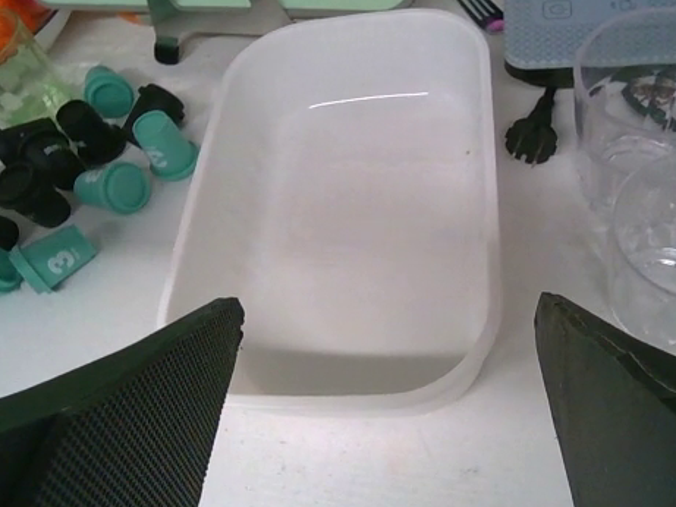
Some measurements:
camera to the point at (40, 280) distance pls
In millimetres, please.
Answer:
376 mm
Compute the depth of the point at (521, 47) in camera coordinates. In millimetres, please.
Answer:
333 mm
Which object has the greater depth, the point at (555, 274) or the point at (484, 342)?
Answer:
The point at (555, 274)
what is distance of the point at (219, 302) to the camera
In millimetres, please.
Answer:
143 mm
Guess how far the point at (100, 157) is from the lens. In millimetres, please.
Answer:
439 mm
